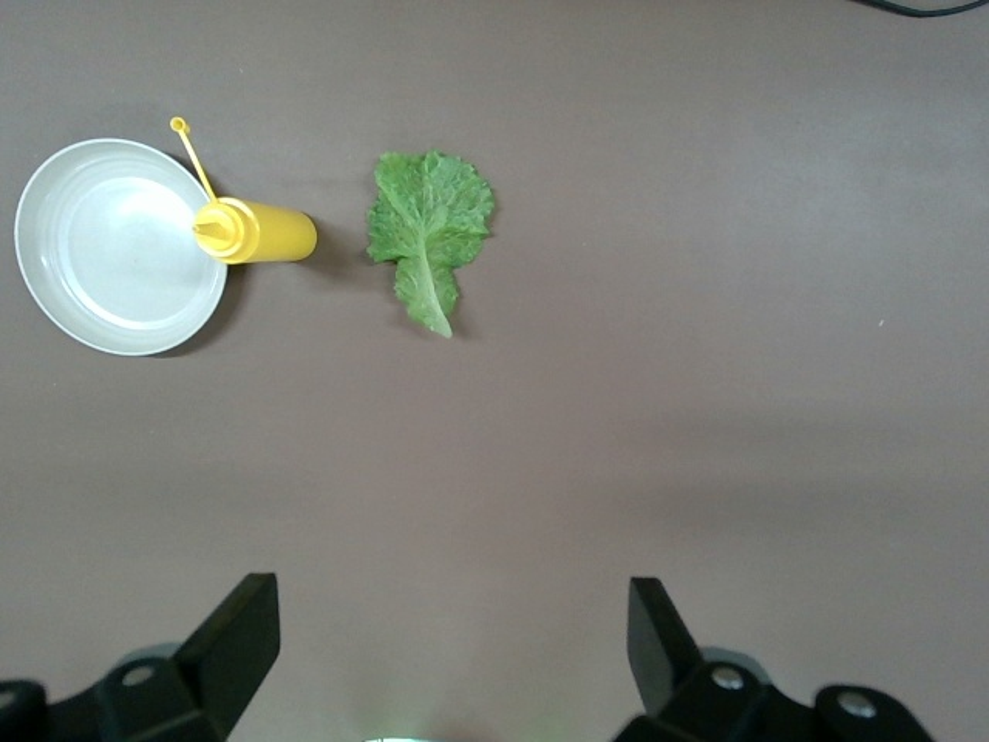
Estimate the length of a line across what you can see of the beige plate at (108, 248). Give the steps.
Real size: about 19.9 cm
Edge pixels: (87, 141), (147, 354)
Apparent size = sqrt((147 - 87)^2 + (354 - 141)^2) = 221 px
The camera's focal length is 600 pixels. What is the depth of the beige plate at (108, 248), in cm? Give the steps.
Depth = focal length * real size / apparent size = 600 * 19.9 / 221 = 54.0 cm
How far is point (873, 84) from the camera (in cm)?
53.7
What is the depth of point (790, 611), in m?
0.630
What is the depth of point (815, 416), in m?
0.593
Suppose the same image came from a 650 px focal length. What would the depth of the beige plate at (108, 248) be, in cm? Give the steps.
Depth = focal length * real size / apparent size = 650 * 19.9 / 221 = 58.5 cm
